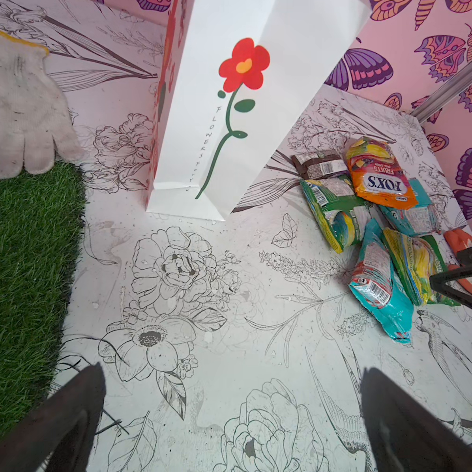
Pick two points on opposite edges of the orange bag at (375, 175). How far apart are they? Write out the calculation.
Real span ≈ 14.5 cm
Edge pixels: (356, 141), (393, 207)
Span in the image = sqrt((393 - 356)^2 + (207 - 141)^2) = 76 px
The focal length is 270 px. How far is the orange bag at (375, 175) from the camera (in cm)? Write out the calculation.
Depth = focal length * real span / span in the image = 270 * 14.5 / 76 = 51.5 cm
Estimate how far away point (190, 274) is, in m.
0.335
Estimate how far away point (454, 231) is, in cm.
60.9
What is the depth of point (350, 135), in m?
0.618
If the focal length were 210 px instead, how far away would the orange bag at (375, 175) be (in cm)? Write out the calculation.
Depth = focal length * real span / span in the image = 210 * 14.5 / 76 = 40.1 cm
